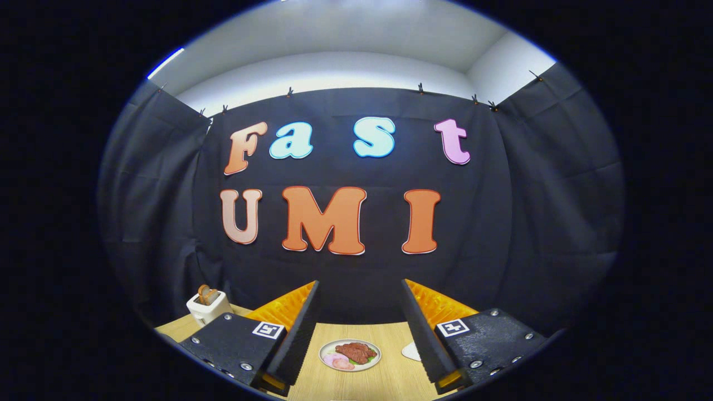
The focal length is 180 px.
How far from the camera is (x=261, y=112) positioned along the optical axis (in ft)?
2.651

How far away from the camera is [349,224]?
2.467ft

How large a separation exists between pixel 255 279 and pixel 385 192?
83.3 centimetres

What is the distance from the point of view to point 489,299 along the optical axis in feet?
2.359

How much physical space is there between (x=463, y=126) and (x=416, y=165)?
41.3 centimetres

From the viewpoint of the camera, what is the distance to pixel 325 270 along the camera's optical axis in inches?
29.87

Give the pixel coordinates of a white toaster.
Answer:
[207, 305]

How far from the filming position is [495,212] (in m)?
0.734

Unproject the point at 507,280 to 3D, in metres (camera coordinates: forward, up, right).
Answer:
(0.674, -0.458, 0.798)

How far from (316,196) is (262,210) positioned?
0.936 feet

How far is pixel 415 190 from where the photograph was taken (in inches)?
29.44

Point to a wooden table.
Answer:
(384,384)

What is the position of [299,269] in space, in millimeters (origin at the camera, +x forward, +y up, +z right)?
(765, -325, -281)

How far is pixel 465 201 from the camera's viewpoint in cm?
74.8

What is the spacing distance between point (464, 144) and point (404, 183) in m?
0.416

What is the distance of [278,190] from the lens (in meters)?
0.771
